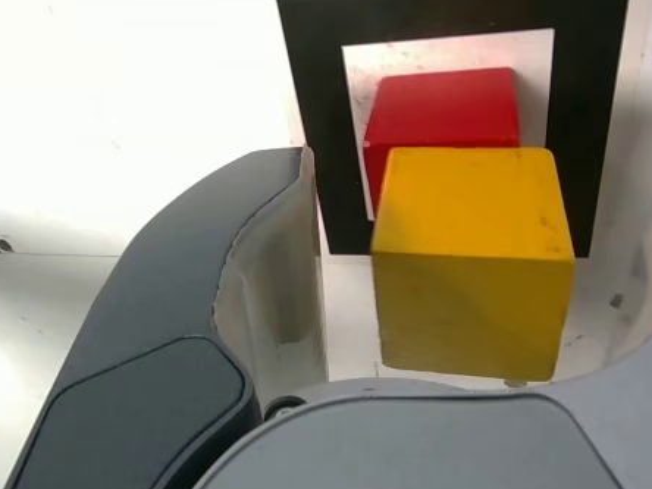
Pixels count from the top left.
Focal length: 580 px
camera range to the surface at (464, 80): 0.168 m.
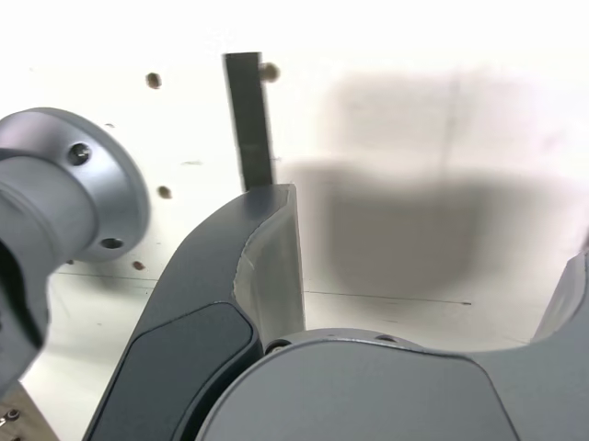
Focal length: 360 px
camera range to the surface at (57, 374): 0.357 m.
